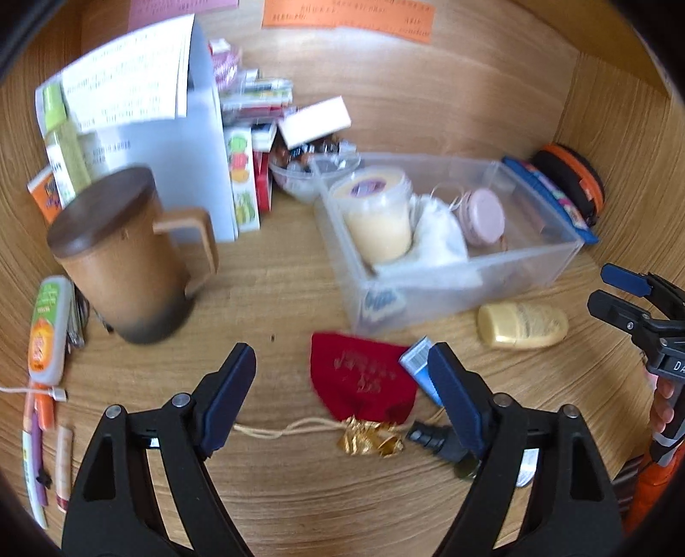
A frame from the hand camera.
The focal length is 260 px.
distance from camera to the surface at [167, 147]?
169mm.

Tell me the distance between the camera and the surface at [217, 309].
198mm.

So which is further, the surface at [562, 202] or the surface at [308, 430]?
The surface at [562, 202].

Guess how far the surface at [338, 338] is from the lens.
179mm.

